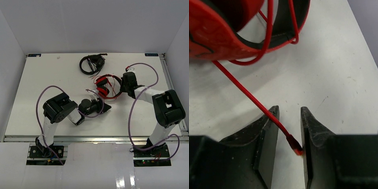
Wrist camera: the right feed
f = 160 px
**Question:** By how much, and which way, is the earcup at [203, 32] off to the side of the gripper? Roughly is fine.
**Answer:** 0.03 m left

